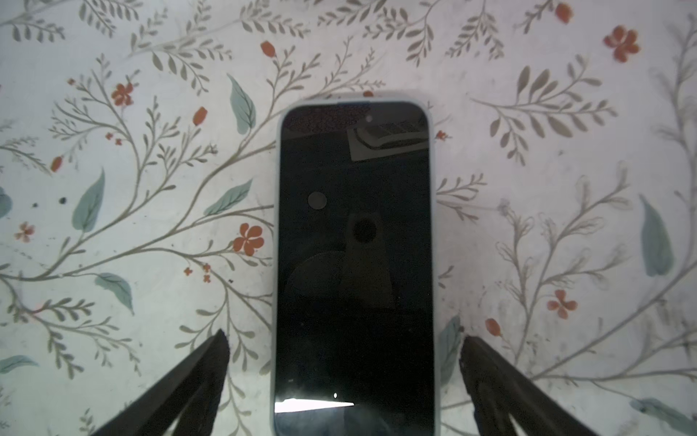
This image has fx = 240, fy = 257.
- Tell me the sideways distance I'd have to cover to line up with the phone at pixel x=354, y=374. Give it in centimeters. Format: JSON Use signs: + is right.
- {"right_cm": 0.3}
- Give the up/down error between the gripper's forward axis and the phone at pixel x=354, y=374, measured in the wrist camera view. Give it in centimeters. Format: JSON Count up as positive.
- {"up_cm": -2.6}
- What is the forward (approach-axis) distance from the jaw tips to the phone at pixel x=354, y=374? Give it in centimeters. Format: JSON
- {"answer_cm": 0.8}
